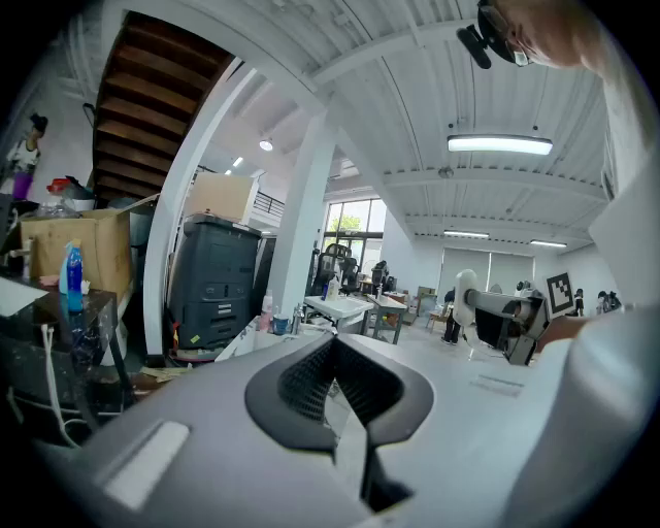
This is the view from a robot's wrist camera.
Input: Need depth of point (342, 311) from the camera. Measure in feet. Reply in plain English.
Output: The photo places point (342, 311) at a depth of 4.0 feet.
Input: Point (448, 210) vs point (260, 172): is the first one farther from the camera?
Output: no
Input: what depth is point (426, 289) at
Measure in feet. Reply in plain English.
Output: The camera sees point (426, 289) at a depth of 15.2 feet.
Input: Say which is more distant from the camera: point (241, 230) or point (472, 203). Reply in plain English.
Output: Seen from the camera, of point (241, 230) and point (472, 203) the further one is point (472, 203).
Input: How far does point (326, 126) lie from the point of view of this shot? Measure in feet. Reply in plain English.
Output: The camera depth at point (326, 126) is 3.7 feet.
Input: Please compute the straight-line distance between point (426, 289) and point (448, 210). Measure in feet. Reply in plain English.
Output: The Euclidean distance from point (426, 289) to point (448, 210) measures 8.9 feet.
